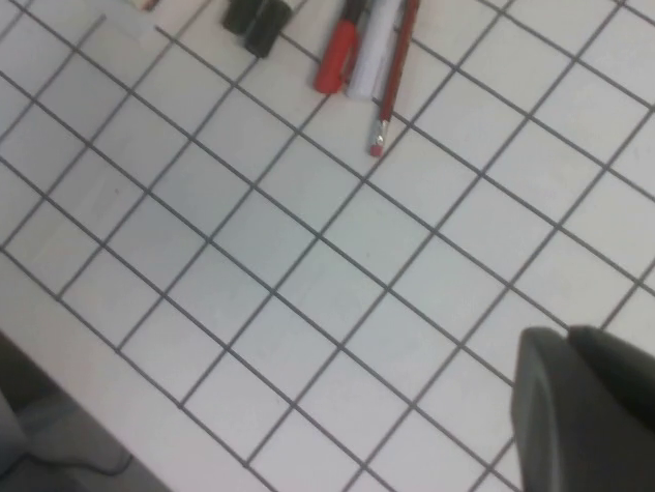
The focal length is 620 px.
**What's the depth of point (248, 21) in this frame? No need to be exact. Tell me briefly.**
35cm from the camera.

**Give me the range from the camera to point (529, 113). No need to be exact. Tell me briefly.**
Somewhere near 34cm.

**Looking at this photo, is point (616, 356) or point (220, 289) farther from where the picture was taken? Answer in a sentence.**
My answer is point (220, 289).

